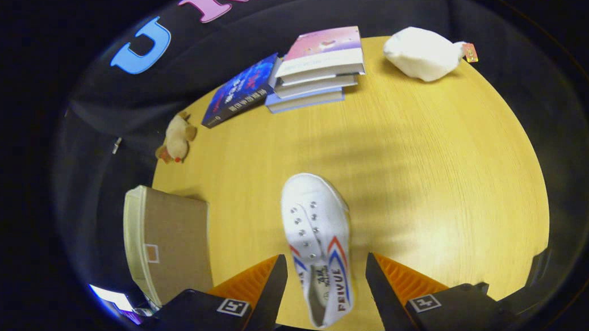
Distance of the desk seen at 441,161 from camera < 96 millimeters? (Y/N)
N
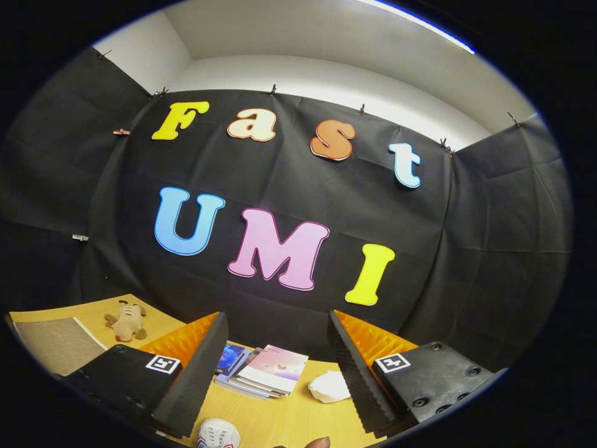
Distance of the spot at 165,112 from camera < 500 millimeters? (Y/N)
N
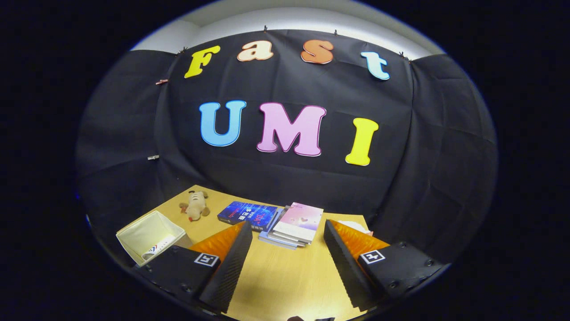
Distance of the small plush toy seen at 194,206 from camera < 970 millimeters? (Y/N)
Y
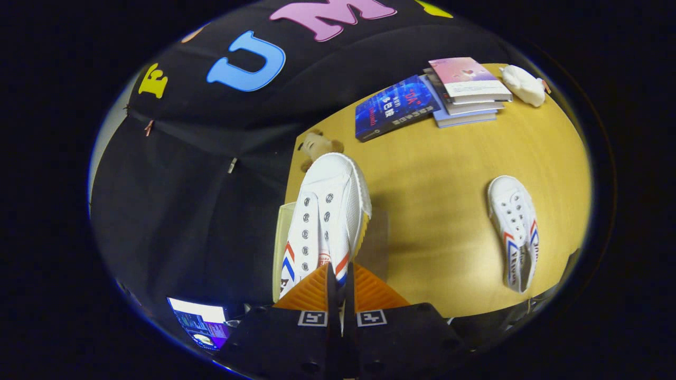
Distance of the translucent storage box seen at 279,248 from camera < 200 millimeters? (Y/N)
N
